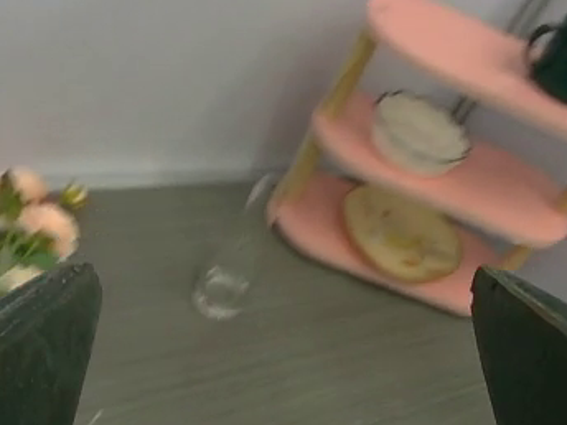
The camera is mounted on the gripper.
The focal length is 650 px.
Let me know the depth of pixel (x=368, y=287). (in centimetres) About 95.4 cm
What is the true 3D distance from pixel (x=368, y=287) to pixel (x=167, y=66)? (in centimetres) About 42.3 cm
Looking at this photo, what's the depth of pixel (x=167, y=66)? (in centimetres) About 83.7 cm
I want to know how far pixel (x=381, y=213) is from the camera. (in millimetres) About 1009 mm
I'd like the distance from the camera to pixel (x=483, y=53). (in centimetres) About 77.9 cm
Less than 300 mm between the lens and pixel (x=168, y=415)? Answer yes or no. No
